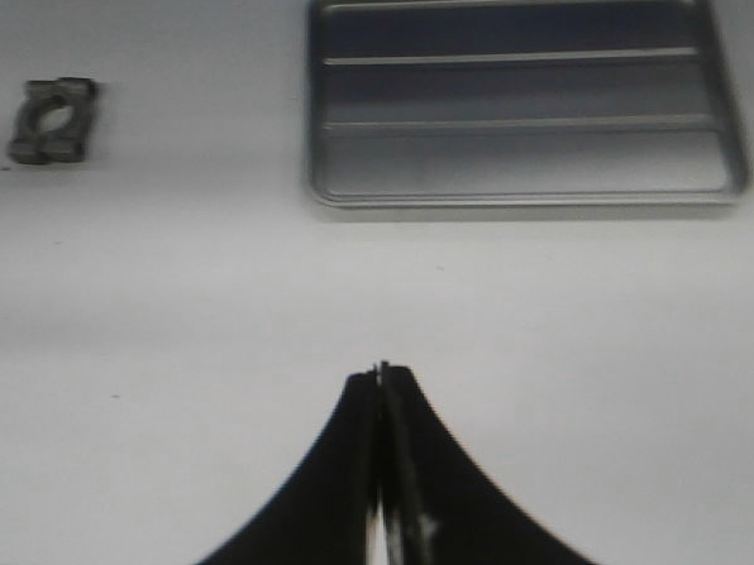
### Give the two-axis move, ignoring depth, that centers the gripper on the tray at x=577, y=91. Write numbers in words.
eleven centimetres right, then three centimetres up

